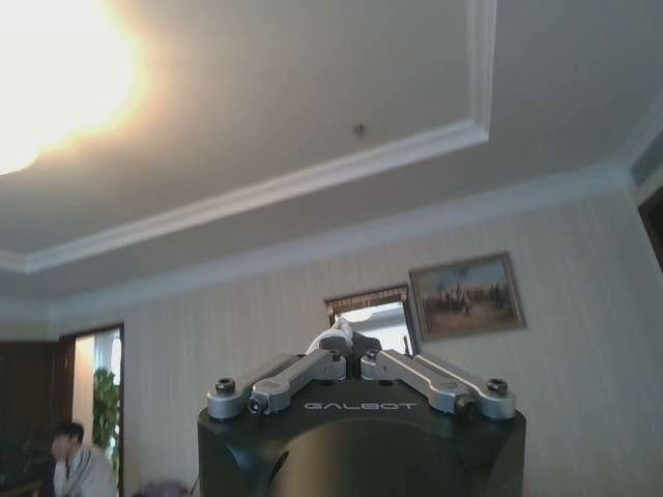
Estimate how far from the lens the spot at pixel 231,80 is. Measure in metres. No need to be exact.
The z-distance from the camera to the spot at pixel 231,80 is 1.9 m.
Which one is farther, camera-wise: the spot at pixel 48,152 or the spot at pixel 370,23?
Out of the spot at pixel 48,152 and the spot at pixel 370,23, the one further from the camera is the spot at pixel 48,152.
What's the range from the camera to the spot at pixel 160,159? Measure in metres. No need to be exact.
The spot at pixel 160,159 lies at roughly 2.5 m from the camera.
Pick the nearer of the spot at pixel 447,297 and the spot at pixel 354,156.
From the camera's viewpoint, the closer of the spot at pixel 447,297 and the spot at pixel 354,156 is the spot at pixel 354,156.
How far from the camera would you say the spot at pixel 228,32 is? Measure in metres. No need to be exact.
Seen from the camera, the spot at pixel 228,32 lies at a depth of 1.6 m.
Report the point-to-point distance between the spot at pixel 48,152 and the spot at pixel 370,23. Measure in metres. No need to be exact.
The distance of the spot at pixel 48,152 from the spot at pixel 370,23 is about 1.9 m.
